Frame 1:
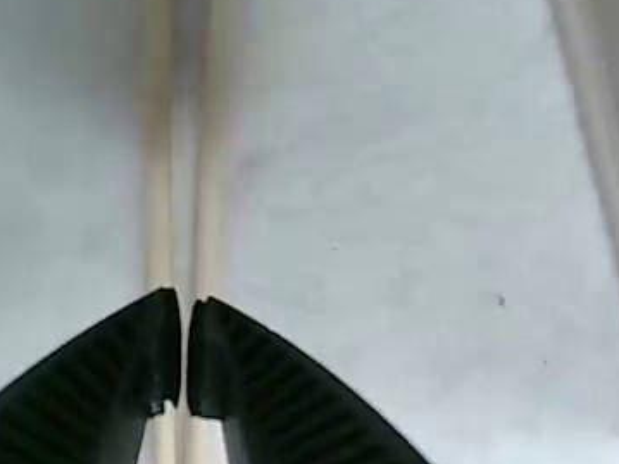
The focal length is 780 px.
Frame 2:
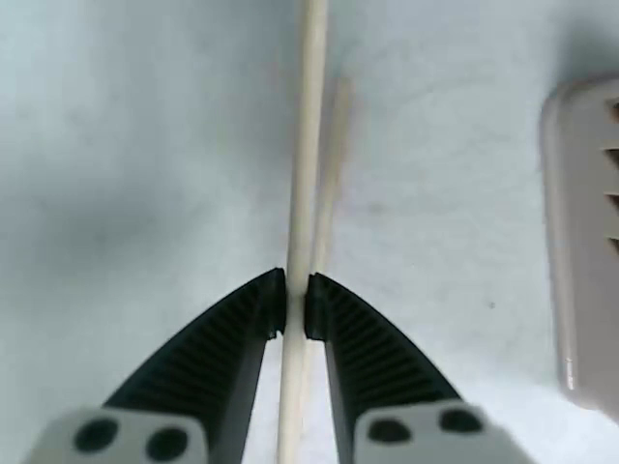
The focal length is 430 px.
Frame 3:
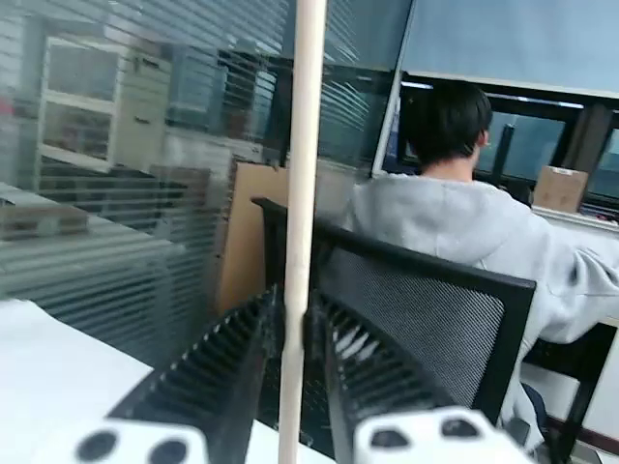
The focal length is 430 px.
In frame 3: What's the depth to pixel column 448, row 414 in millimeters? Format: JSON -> {"answer_mm": 79}
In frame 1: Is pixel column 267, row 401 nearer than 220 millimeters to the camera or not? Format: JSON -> {"answer": true}
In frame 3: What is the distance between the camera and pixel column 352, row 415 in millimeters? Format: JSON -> {"answer_mm": 83}
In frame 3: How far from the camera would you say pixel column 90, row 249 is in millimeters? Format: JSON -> {"answer_mm": 939}
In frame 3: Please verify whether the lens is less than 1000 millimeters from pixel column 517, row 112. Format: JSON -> {"answer": false}
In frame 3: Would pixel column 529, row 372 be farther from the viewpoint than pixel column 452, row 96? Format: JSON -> {"answer": true}
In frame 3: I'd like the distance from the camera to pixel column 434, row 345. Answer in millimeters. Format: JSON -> {"answer_mm": 664}
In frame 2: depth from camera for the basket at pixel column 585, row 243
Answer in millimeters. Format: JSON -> {"answer_mm": 173}
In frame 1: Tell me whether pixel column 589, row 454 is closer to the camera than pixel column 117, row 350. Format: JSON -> {"answer": false}
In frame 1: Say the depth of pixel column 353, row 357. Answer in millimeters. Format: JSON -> {"answer_mm": 175}
